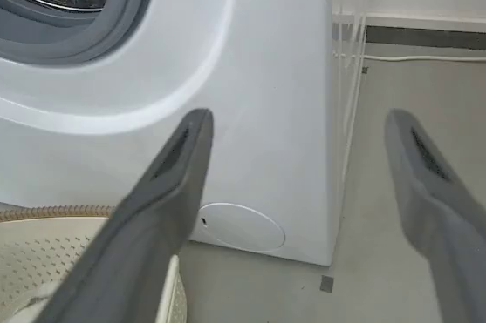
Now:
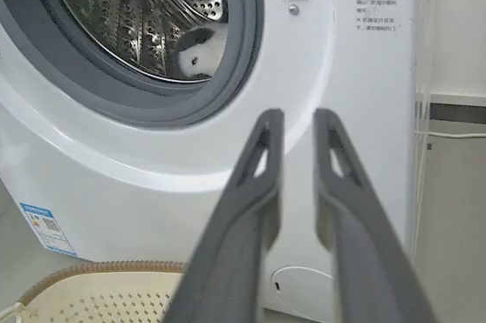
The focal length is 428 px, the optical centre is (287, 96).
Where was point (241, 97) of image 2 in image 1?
[141, 29]
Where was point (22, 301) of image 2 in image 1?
out of view
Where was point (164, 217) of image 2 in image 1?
[77, 160]
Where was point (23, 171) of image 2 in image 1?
out of view
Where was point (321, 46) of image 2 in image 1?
out of view
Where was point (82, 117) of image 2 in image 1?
out of view
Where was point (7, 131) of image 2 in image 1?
out of view
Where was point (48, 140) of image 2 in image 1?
out of view
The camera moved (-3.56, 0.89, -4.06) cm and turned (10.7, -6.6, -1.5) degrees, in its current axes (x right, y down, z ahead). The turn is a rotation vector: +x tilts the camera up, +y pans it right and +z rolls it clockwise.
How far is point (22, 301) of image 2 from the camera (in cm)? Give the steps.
In image 1: out of view, so can't triangulate
Estimated depth: about 50.3 cm
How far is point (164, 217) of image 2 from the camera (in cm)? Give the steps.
In image 1: (77, 160)
Lens distortion: small
Without the rotation = (77, 160) rotated by (-10.7, 6.6, 1.5) degrees = (125, 235)
Shift in x = 125 - 164 = -39 px
Pixels from centre = 125 - 287 = -162 px
Depth = (focal length * move right - pixels from centre * move ahead) / shift = (428 * (-3.56) - (-162) * (-4.06)) / (-39) = (-1523.68 - 657.72) / (-39) = -2181.4 / (-39) = 55.9 cm
